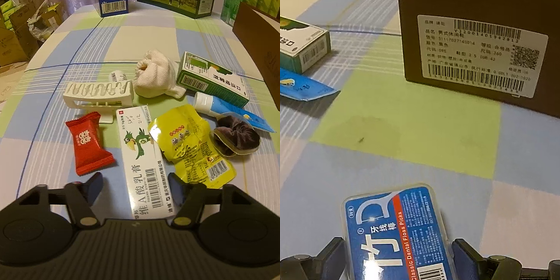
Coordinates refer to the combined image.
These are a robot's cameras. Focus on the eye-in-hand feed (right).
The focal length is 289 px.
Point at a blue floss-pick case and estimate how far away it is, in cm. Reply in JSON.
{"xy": [399, 251], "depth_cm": 12.9}
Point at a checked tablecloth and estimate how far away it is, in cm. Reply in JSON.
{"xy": [419, 125], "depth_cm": 23.2}
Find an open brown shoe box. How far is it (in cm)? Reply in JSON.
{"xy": [533, 37], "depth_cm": 17.6}
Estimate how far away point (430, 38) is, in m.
0.211
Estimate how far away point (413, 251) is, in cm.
12.8
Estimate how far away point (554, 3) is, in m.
0.147
